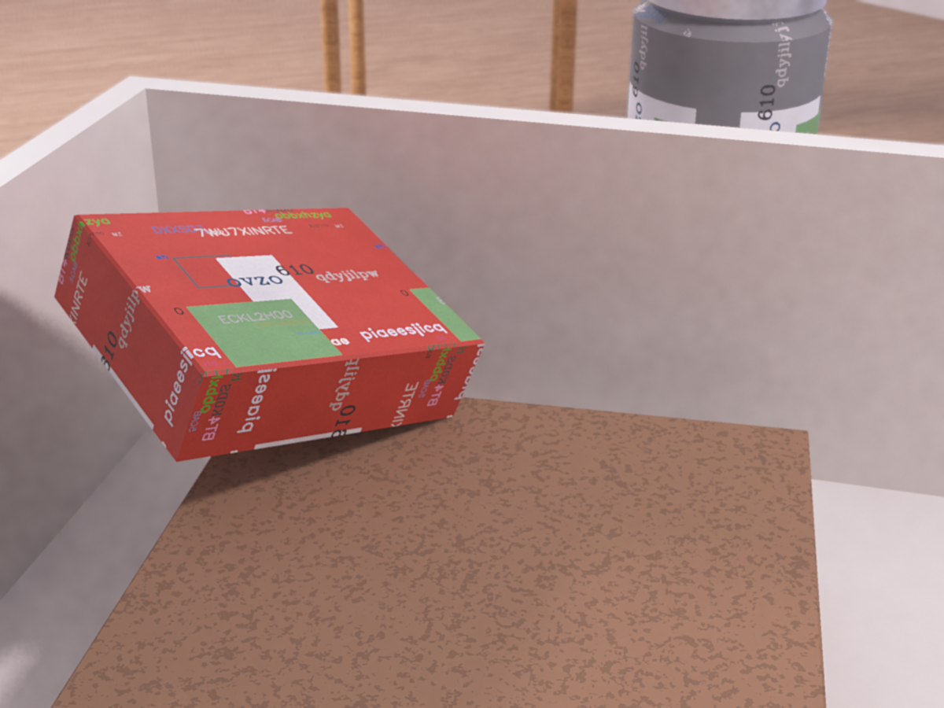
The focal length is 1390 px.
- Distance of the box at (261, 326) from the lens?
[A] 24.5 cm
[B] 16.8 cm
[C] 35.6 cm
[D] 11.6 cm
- [C]
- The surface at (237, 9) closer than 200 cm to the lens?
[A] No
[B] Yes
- [A]
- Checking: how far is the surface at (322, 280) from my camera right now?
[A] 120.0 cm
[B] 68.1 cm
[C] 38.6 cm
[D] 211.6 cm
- [C]
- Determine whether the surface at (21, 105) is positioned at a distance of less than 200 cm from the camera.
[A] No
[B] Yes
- [A]
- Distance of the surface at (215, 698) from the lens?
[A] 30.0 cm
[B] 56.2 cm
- [A]
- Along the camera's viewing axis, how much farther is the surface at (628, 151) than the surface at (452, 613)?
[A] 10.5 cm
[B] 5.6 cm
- [A]
